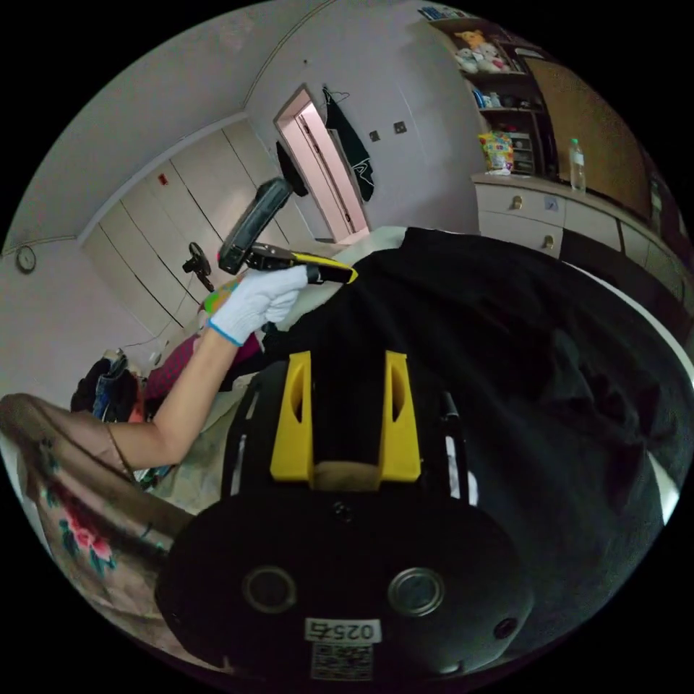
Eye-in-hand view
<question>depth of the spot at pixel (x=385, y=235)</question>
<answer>Looks like 1.5 feet.</answer>
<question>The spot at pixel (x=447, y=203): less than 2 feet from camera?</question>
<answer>no</answer>
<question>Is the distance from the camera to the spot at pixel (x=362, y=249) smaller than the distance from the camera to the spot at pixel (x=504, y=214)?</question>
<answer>yes</answer>
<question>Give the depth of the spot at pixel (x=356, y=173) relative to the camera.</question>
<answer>Its depth is about 5.5 feet.</answer>
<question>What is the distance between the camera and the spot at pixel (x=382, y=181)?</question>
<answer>5.5 feet from the camera.</answer>
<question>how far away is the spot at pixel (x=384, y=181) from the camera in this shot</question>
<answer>Somewhere near 5.4 feet.</answer>
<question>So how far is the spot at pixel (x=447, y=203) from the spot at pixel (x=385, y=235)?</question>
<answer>About 5.4 feet.</answer>
